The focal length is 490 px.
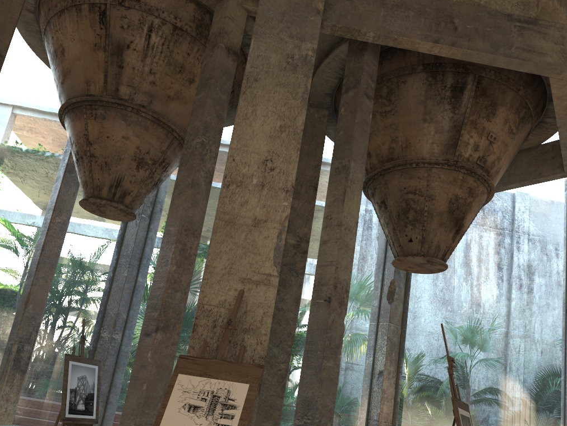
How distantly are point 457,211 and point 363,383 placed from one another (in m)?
33.6

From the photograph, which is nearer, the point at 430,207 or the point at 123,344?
the point at 430,207

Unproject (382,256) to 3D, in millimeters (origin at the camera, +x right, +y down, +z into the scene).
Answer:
(8198, 3637, 40839)

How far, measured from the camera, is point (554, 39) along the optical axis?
636cm

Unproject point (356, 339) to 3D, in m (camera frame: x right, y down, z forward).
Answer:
(6.32, 10.92, 41.63)

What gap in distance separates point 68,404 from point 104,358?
7.48 ft

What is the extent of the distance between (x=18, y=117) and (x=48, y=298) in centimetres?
1652

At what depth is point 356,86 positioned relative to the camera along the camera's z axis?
260 inches

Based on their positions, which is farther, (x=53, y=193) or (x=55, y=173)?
(x=55, y=173)

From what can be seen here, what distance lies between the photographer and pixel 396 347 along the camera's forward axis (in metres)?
9.53

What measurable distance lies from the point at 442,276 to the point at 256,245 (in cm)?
4943

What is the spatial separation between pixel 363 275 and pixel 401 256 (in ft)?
128

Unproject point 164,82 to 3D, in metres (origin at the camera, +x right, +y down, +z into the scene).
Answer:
(-1.64, -1.78, 7.09)

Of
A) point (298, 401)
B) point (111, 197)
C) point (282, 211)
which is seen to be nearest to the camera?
point (282, 211)

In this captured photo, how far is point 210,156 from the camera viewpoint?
20.2 feet

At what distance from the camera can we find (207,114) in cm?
623

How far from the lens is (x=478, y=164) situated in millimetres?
7116

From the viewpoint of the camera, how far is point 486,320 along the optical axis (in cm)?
4904

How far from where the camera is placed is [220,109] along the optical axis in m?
6.41

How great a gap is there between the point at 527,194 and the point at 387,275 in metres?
47.2

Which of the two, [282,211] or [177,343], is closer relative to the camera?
[282,211]

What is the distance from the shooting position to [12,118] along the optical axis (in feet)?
135

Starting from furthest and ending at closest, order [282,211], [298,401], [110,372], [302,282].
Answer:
[110,372] > [302,282] > [298,401] > [282,211]
